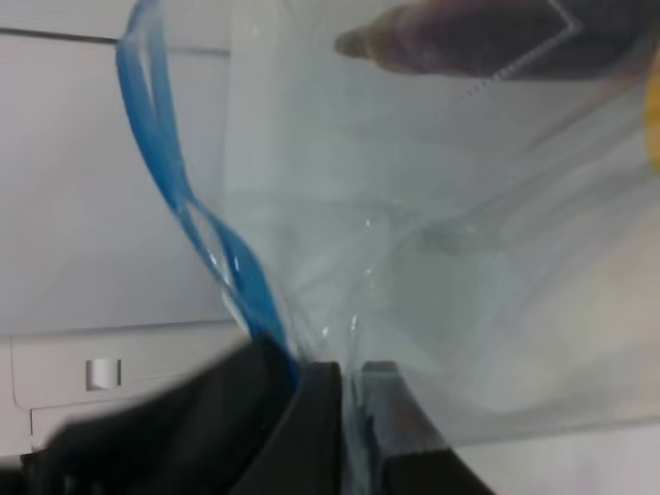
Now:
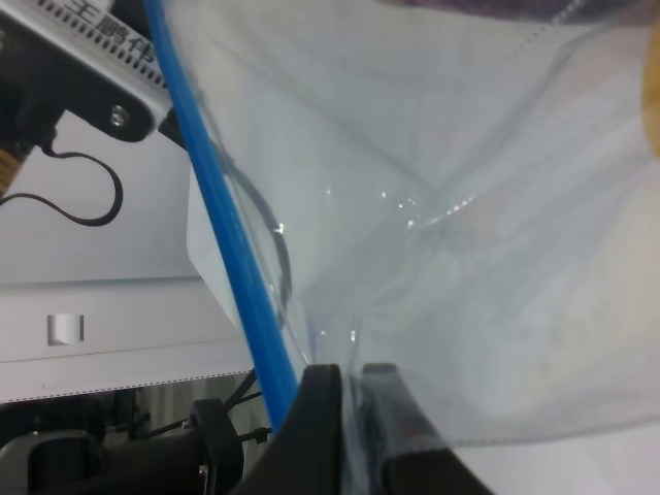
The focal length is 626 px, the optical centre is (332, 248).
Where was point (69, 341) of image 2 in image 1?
[107, 386]
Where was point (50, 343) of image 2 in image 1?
[88, 389]
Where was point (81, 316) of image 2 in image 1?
[119, 360]
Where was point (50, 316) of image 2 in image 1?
[88, 361]
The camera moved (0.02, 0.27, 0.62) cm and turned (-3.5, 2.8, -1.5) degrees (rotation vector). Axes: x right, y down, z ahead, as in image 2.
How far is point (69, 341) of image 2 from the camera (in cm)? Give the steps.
In image 1: (107, 386)
Lens distortion: small
With the camera's turn undone = (107, 386) rotated by (3.5, -2.8, 1.5) degrees = (71, 342)
Shift in x = 71 - 69 = 2 px, too small to triangulate
Estimated depth ~ 139.9 cm
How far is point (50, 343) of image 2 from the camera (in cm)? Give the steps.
In image 1: (88, 389)
Lens distortion: small
With the camera's turn undone = (88, 389) rotated by (3.5, -2.8, 1.5) degrees = (52, 345)
Shift in x = 52 - 50 = 2 px, too small to triangulate
Estimated depth ~ 138.3 cm
